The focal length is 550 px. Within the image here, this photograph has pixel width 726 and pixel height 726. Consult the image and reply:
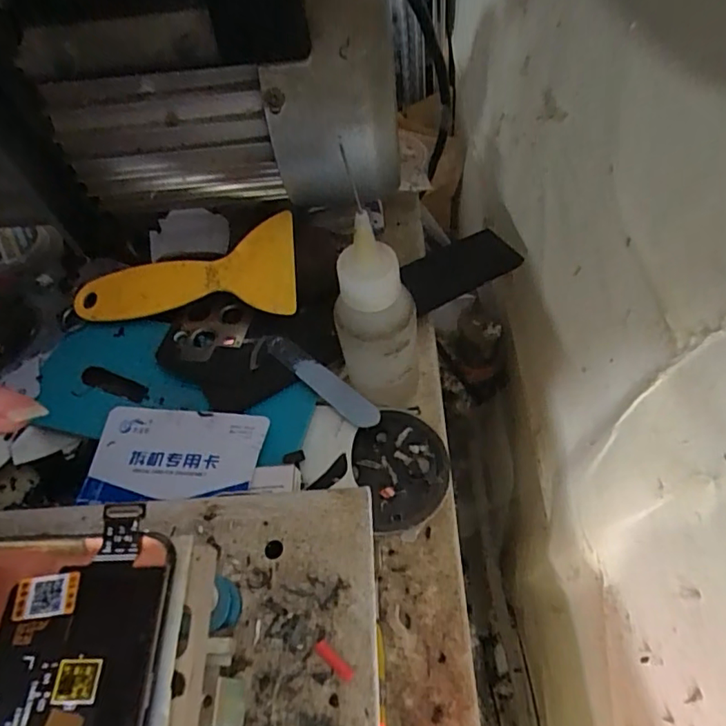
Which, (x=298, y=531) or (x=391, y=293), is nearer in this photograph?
(x=298, y=531)

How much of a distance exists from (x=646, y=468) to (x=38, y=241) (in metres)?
0.384

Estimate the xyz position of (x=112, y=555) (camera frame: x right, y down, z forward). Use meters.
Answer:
(-0.054, 0.042, 0.117)

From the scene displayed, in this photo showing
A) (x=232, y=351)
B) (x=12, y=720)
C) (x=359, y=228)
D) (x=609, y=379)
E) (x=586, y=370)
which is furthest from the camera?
(x=232, y=351)

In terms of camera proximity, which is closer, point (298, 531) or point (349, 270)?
point (298, 531)

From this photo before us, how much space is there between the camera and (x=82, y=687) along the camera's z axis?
0.342ft

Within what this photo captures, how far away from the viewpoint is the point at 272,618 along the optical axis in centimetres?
15.8

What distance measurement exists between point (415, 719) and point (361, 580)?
81 millimetres

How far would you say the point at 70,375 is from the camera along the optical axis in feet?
0.955

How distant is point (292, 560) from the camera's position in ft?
0.550

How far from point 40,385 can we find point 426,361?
20.8 centimetres

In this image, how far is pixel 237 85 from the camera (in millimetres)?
247

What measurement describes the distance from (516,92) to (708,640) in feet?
1.111

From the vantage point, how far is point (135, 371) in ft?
0.941

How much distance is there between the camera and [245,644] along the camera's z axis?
0.512 feet

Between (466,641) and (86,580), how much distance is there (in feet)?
0.514

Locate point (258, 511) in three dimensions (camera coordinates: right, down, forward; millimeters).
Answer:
(-34, 48, 177)

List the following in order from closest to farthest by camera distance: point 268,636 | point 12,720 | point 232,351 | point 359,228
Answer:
point 12,720 → point 268,636 → point 359,228 → point 232,351

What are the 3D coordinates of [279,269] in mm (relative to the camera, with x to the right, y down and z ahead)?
(-43, -47, 277)

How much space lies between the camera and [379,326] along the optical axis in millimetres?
221

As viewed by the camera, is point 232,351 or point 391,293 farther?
point 232,351

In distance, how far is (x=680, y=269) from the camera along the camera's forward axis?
6.31 inches

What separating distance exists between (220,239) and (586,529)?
25.6 centimetres
